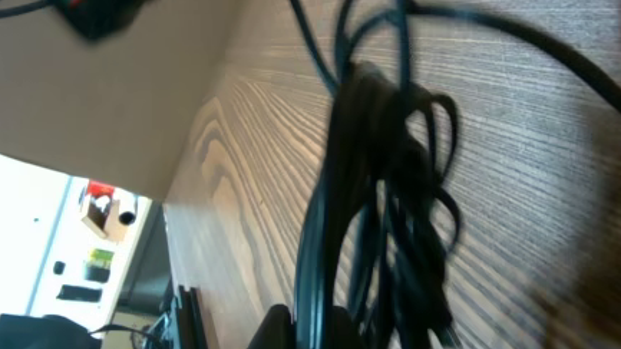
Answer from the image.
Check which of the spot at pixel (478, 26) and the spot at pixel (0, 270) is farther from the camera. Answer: the spot at pixel (0, 270)
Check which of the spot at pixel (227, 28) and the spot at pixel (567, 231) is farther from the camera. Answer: the spot at pixel (227, 28)
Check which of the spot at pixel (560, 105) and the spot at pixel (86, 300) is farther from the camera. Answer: the spot at pixel (86, 300)
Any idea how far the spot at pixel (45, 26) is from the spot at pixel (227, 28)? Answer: 294 millimetres
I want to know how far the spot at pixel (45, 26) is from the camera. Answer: 743 millimetres
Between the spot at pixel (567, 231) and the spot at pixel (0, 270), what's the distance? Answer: 2583 millimetres
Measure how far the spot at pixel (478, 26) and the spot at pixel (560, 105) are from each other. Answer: 69 millimetres
